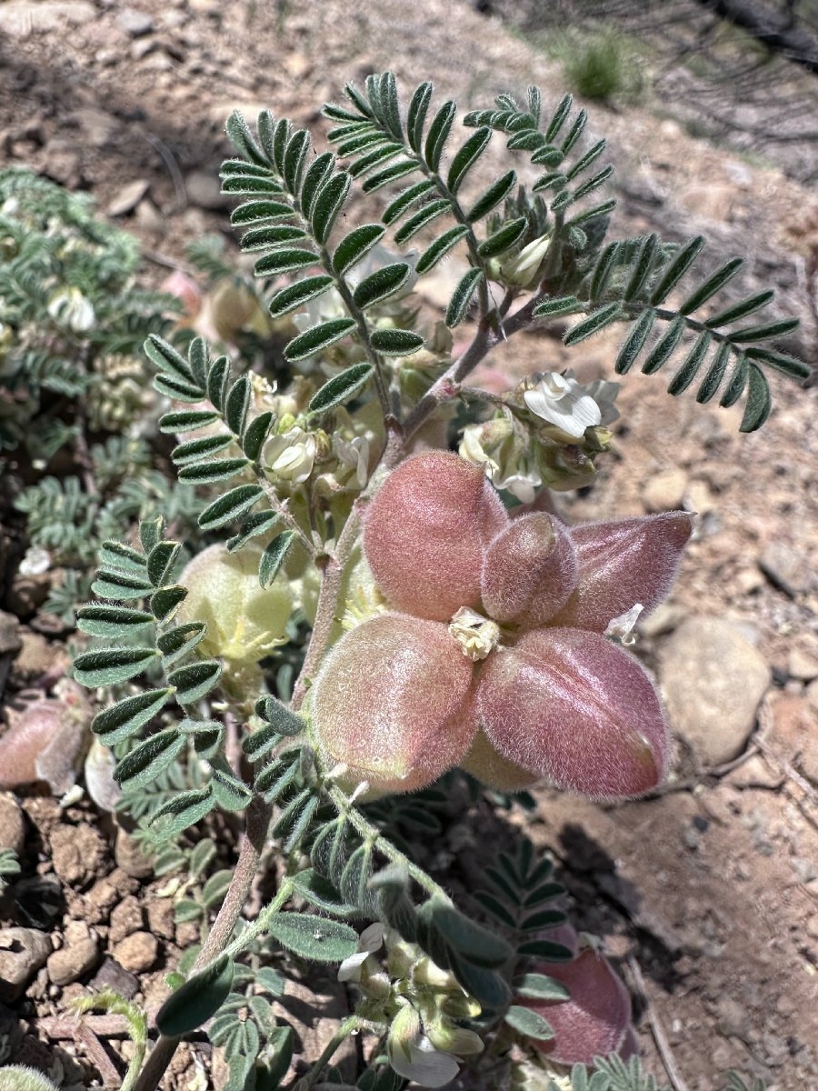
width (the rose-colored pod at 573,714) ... 1.4 cm.
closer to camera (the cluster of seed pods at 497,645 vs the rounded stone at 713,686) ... The cluster of seed pods.
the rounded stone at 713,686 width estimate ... 1.8 cm.
